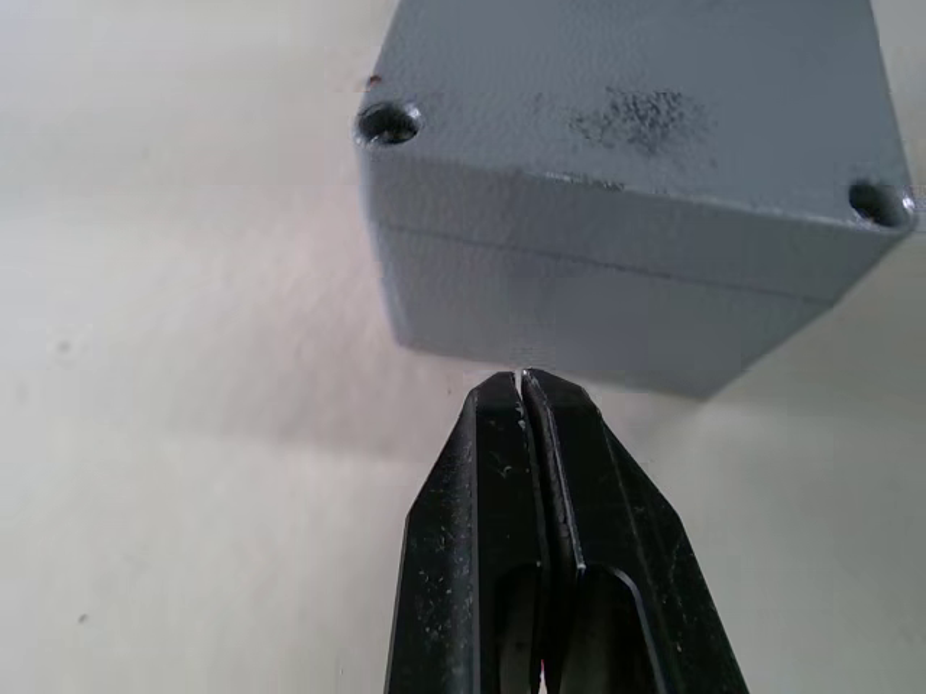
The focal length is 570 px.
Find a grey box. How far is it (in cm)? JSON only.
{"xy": [625, 191], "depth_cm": 7.1}
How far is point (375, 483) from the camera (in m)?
0.11
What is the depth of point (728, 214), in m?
0.07
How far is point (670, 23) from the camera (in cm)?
8.6
